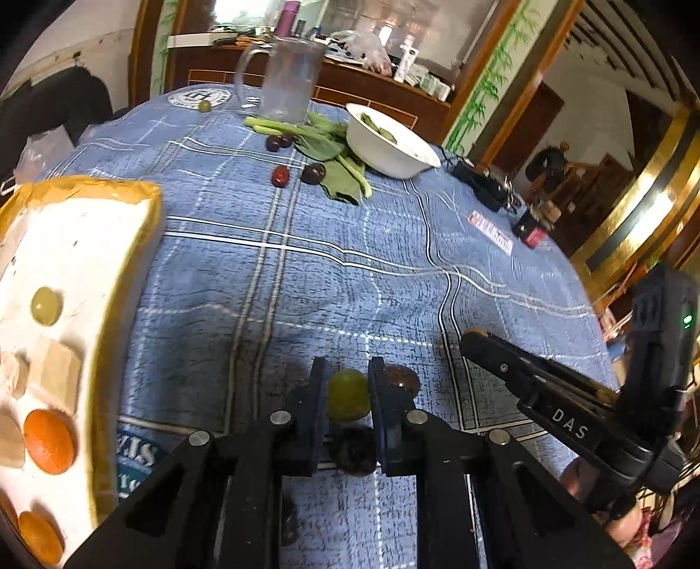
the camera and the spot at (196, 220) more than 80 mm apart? Yes.
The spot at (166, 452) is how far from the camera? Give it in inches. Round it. 4 in.
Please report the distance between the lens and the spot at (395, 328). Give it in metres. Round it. 0.20 m.
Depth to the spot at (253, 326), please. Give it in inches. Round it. 6 in.
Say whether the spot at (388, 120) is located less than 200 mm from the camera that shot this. No.
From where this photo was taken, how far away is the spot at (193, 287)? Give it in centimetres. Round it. 15 cm.
